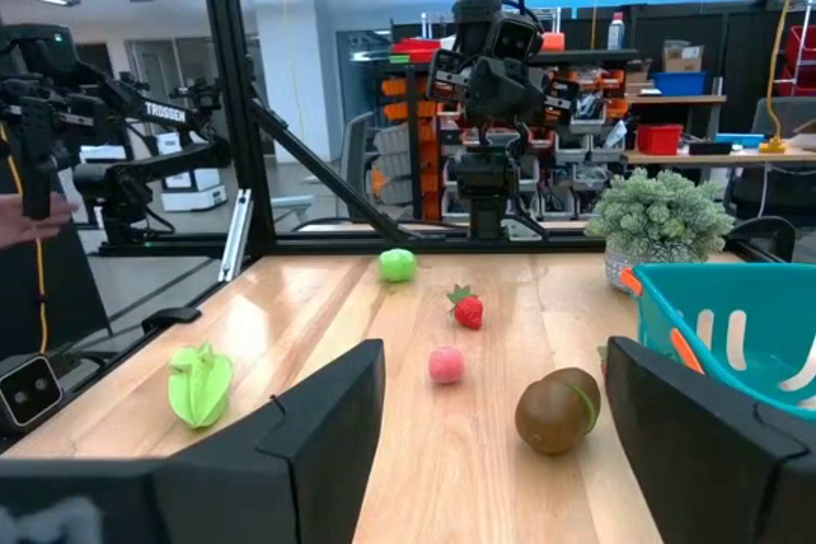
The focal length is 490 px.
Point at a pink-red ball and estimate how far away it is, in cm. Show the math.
Pixel: (446, 355)
Edges: (447, 346), (447, 384)
Apparent size = 384 - 346 = 38 px
Actual size ≈ 3.1 cm
Distance from the camera = focal length × actual size / apparent size = 490 × 3.1 / 38 = 40.0 cm
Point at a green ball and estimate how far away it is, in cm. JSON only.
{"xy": [399, 262], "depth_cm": 63.8}
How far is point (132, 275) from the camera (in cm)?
280.0
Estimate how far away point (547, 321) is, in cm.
51.4
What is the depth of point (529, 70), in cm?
55.1
